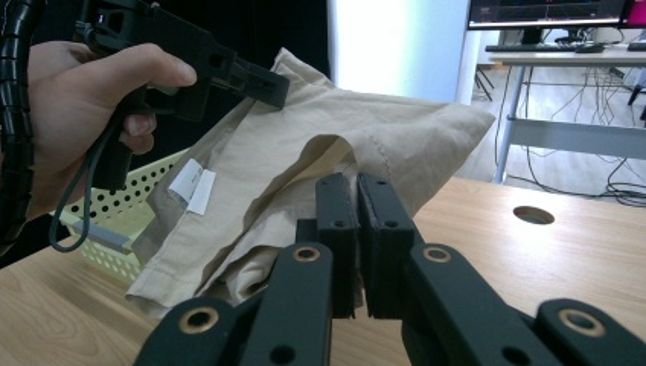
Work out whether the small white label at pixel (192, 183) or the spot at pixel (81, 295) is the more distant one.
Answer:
the spot at pixel (81, 295)
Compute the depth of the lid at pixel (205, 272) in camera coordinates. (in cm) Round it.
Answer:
lid not visible
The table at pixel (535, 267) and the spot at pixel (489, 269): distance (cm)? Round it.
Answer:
5 centimeters
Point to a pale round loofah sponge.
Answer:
not visible
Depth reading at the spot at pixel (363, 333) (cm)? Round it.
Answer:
29 centimeters
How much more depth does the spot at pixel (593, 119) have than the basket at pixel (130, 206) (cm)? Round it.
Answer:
137 centimeters
